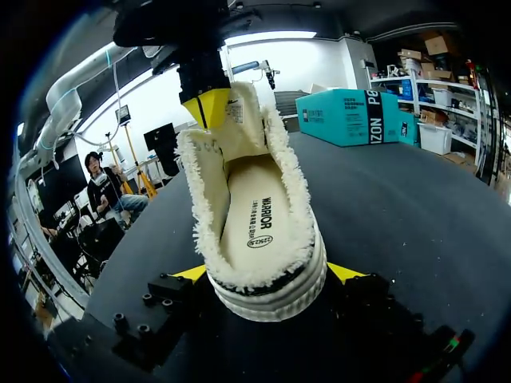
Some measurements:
**Assuming they are the same real size, which would fill less of this camera's frame, the shoebox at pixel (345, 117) or the fleece-lined white shoe?**
The shoebox

**If you're looking at the shoebox in the image and want to look at the shoe tongue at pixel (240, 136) next, which way do you shift your gaze, left or right?**
Left

**After a horizontal flip of the image, would the shoebox sit on the left side of the shoe tongue?**
Yes

